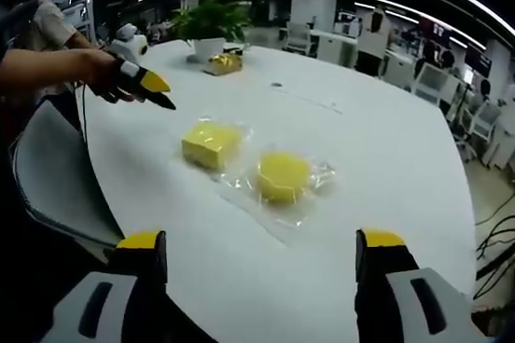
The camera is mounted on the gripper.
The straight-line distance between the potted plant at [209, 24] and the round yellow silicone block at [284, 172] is seventy-six centimetres.
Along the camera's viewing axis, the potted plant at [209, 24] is seventy-two centimetres out.
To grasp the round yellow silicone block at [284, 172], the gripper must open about seven centimetres.
